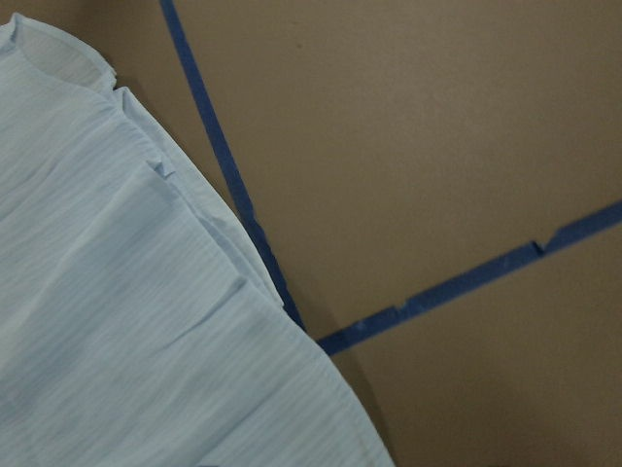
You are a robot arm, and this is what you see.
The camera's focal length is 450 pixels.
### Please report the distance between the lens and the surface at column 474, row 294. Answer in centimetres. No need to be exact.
Close to 21 centimetres.

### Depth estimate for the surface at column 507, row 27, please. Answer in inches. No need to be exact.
The depth is 10 inches.

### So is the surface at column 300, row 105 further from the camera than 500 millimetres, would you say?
No.

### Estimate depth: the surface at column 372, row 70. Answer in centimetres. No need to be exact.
Roughly 27 centimetres from the viewpoint.

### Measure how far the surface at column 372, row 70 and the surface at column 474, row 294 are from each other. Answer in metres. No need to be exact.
Close to 0.14 metres.

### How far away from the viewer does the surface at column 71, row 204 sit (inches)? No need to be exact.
Maybe 11 inches.

